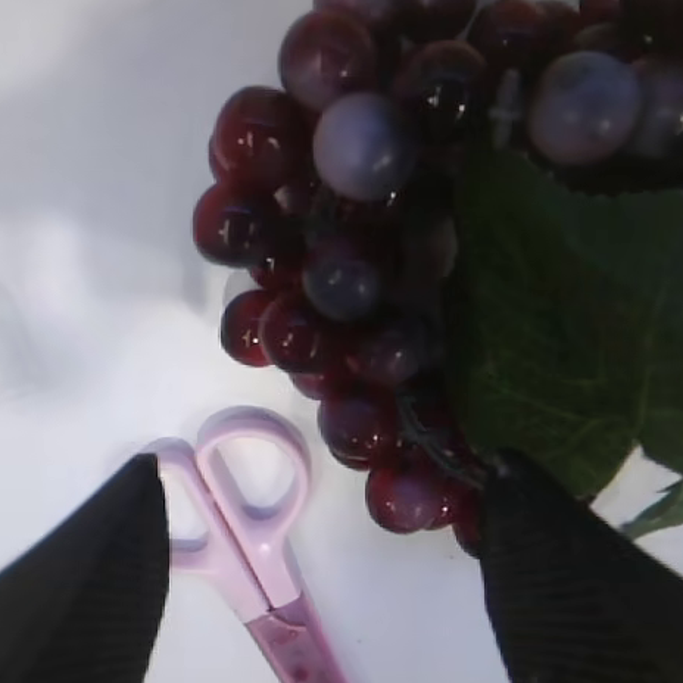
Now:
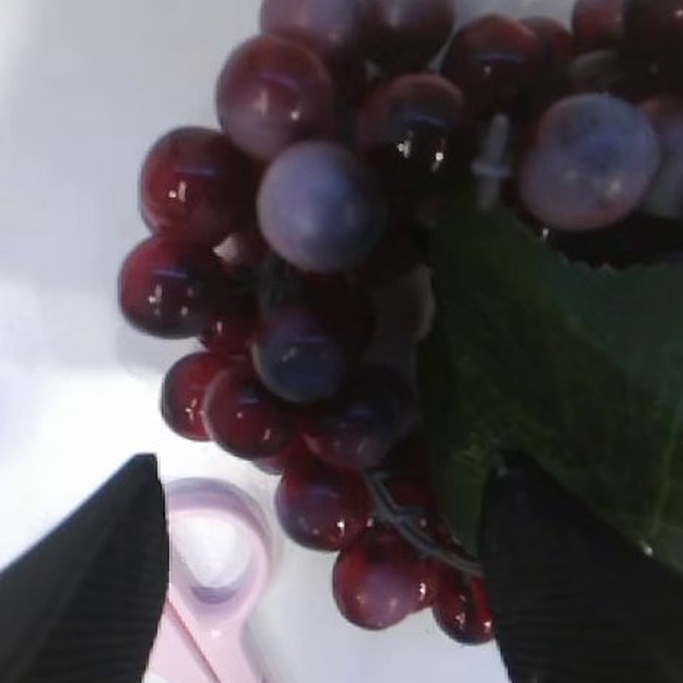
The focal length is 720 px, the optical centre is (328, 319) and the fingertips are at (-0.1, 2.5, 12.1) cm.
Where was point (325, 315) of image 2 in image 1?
[365, 246]
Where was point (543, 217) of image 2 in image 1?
[547, 152]
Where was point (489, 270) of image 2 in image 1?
[503, 203]
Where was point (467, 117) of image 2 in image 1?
[486, 77]
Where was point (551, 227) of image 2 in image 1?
[555, 165]
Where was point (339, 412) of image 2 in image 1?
[374, 336]
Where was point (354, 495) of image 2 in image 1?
[386, 410]
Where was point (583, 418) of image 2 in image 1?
[581, 325]
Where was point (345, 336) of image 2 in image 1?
[381, 264]
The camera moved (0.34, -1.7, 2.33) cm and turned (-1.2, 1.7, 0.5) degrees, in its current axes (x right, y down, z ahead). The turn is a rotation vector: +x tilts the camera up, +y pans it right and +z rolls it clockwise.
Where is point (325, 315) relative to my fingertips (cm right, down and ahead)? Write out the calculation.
In image 1: (365, 246)
Lens distortion: small
Without the rotation = (365, 246) rotated by (1.2, -1.7, -0.5) degrees = (343, 231)
Shift in y = 231 - 315 = -84 px
Pixels from centre = 231 - 319 = -88 px
Depth = (focal length * move down - pixels from centre * move ahead) / shift = (720 * (-1.7) - (-88) * 2.33) / (-84) = (-1224 - (-205.04)) / (-84) = -1018.96 / (-84) = 12.1 cm
Right of the camera = (x - centre x) * depth / focal length = (325 - 328) * 12.1 / 720 = -0.1 cm
Down from the camera = (y - centre y) * depth / focal length = (315 - 319) * 12.1 / 720 = -0.1 cm
From the fingertips = (right, down, depth) - fingertips = (-0.1, -0.1, 12.1) - (-0.1, 2.5, 12.1) = (0.0, -2.6, 0.0) cm
If I closed now, would that point be between the fingertips? no
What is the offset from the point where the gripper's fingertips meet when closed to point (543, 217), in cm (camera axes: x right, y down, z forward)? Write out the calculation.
In image 1: (547, 152)
Lens distortion: small
Without the rotation = (547, 152) rotated by (1.2, -1.7, -0.5) degrees = (523, 136)
Shift in y = 136 - 217 = -81 px
Pixels from centre = 136 - 319 = -183 px
Depth = (focal length * move down - pixels from centre * move ahead) / shift = (720 * (-1.7) - (-183) * 2.33) / (-81) = (-1224 - (-426.39)) / (-81) = -797.61 / (-81) = 9.8 cm
Right of the camera = (x - centre x) * depth / focal length = (543 - 328) * 9.8 / 720 = 2.9 cm
Down from the camera = (y - centre y) * depth / focal length = (217 - 319) * 9.8 / 720 = -1.4 cm
From the fingertips = (right, down, depth) - fingertips = (2.9, -1.4, 9.8) - (-0.1, 2.5, 12.1) = (3.0, -3.9, -2.3) cm
If I closed now, would that point be between the fingertips? no
